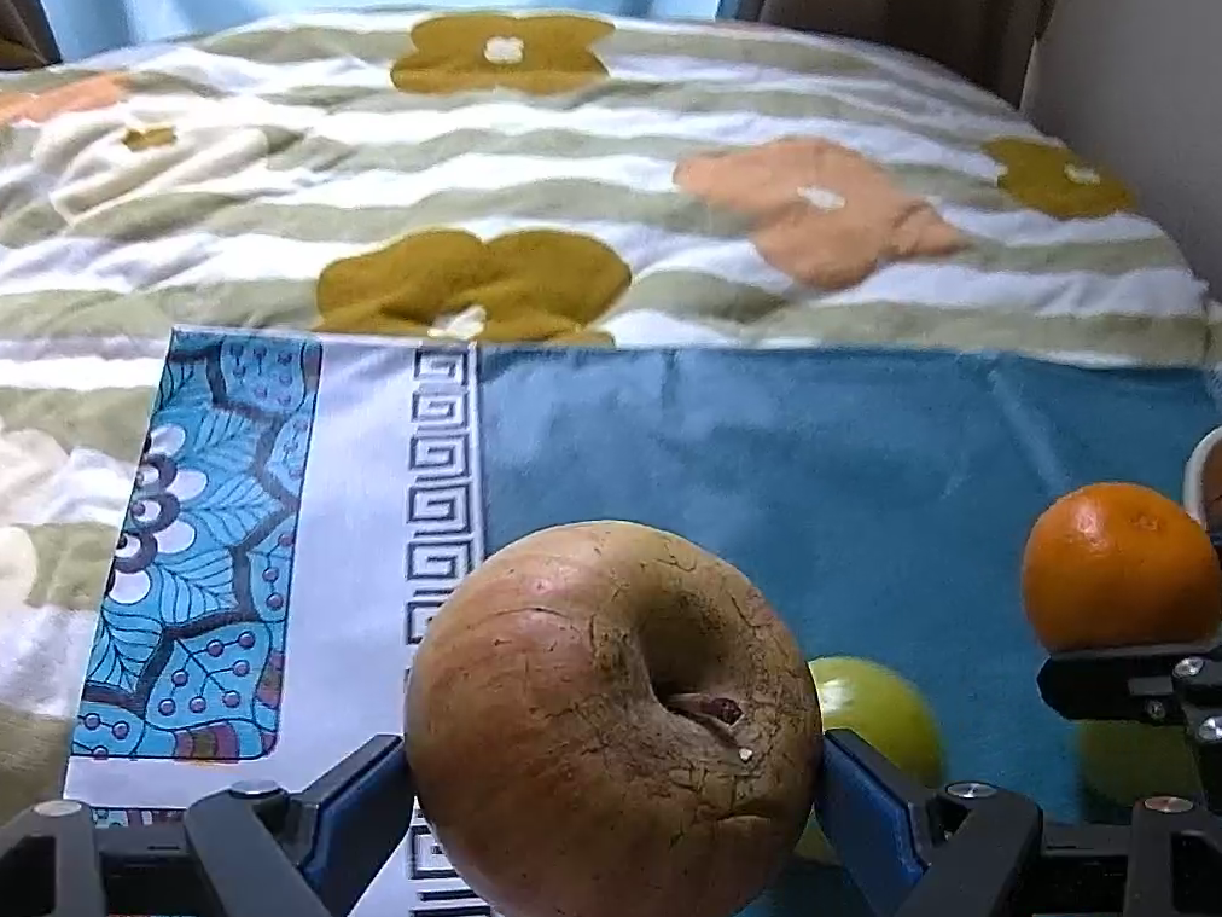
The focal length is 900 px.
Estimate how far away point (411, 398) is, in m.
0.345
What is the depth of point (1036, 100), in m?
1.324
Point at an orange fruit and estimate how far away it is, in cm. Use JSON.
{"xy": [1116, 566], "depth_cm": 20.2}
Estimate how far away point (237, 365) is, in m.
0.337
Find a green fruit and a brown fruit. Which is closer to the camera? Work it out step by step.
Green fruit: pixel (861, 697), depth ~ 22.3 cm
Brown fruit: pixel (614, 708), depth ~ 12.0 cm
Comparison: 12.0 < 22.3
Closer to the camera: brown fruit
